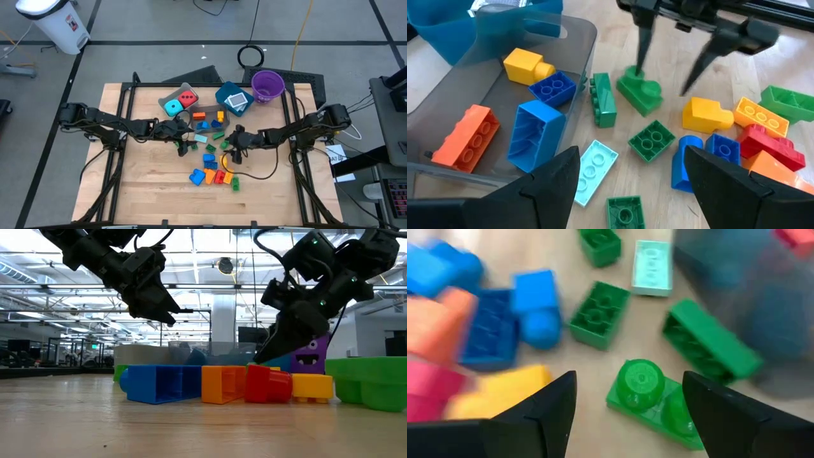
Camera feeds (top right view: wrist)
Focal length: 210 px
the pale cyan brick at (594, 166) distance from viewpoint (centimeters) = 21.6
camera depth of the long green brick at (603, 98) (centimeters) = 24.4
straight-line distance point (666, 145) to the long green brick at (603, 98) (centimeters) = 9.1
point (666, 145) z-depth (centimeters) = 23.1
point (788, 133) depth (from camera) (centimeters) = 28.5
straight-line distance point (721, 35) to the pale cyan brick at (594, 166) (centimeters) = 19.3
